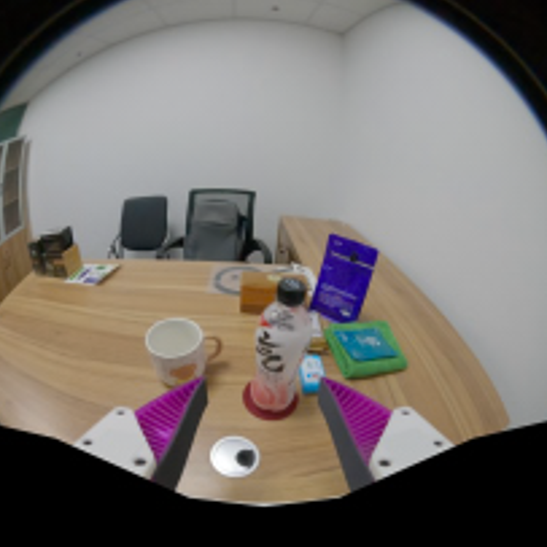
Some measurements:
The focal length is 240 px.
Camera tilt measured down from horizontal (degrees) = 27
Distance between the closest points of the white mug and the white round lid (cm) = 9.9
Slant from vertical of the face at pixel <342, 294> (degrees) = 13
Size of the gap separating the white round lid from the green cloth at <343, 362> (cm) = 20.7
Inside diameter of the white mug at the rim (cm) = 8.4
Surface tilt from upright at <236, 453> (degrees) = 89
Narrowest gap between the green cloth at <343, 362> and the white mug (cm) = 21.1
